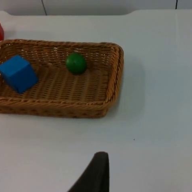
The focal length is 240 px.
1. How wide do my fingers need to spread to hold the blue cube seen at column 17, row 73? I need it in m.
0.061
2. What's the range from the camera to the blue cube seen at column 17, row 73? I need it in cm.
48.2
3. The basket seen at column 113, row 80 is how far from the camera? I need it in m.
0.453
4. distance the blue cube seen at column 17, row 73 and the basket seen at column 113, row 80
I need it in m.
0.191
